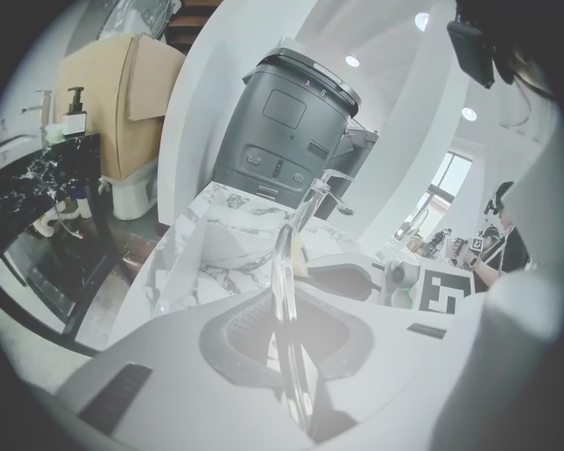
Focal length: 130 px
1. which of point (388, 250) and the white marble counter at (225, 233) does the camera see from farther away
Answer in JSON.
{"result": "point (388, 250)"}
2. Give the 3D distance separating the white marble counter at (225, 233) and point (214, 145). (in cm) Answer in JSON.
{"result_cm": 90.4}
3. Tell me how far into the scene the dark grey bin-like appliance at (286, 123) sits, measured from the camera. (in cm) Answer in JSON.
{"result_cm": 50.6}
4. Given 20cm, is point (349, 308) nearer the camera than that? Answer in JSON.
{"result": true}
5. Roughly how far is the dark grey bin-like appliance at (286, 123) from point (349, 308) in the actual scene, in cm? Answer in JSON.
{"result_cm": 66.3}
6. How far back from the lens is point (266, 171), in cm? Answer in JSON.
{"result_cm": 61.3}
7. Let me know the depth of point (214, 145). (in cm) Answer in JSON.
{"result_cm": 83.3}
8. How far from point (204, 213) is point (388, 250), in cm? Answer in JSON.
{"result_cm": 81.4}
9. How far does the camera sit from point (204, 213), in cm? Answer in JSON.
{"result_cm": 20.1}
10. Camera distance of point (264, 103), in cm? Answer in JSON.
{"result_cm": 45.1}
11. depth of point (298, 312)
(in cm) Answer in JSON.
{"result_cm": 9.4}
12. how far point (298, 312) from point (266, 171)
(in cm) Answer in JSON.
{"result_cm": 61.9}
